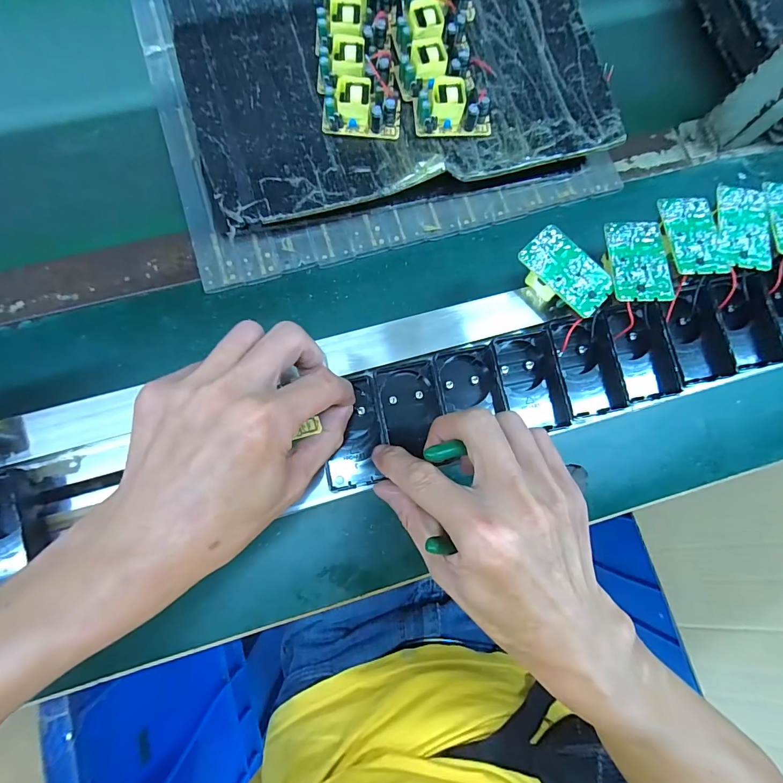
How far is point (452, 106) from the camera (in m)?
0.32
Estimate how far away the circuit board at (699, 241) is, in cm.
27.9
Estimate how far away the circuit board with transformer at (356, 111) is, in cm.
32.0
